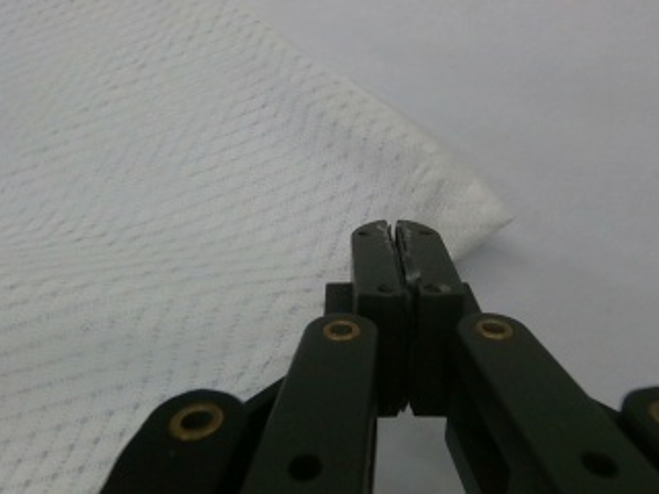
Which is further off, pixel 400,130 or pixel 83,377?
pixel 400,130
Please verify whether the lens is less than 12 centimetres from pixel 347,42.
nope
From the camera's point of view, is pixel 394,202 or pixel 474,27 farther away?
pixel 474,27
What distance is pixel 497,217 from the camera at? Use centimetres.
12.1
